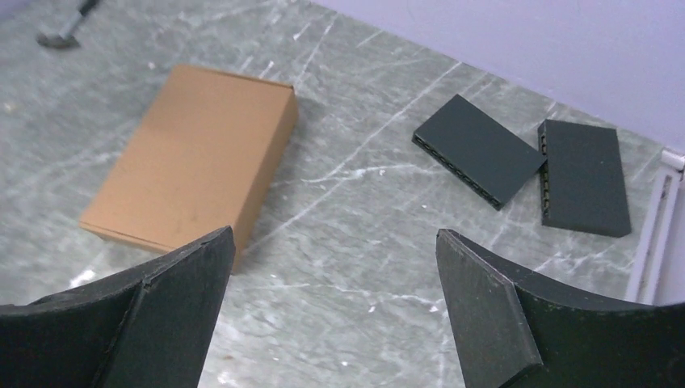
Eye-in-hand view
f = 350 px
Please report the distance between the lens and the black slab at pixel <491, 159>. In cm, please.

Roughly 48.1 cm

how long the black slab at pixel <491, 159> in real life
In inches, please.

Roughly 6.1 in

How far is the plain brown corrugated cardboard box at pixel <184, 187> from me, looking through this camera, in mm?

Roughly 426 mm

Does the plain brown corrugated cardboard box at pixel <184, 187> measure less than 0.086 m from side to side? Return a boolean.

False

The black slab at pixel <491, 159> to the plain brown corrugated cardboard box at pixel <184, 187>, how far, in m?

Roughly 0.402 m

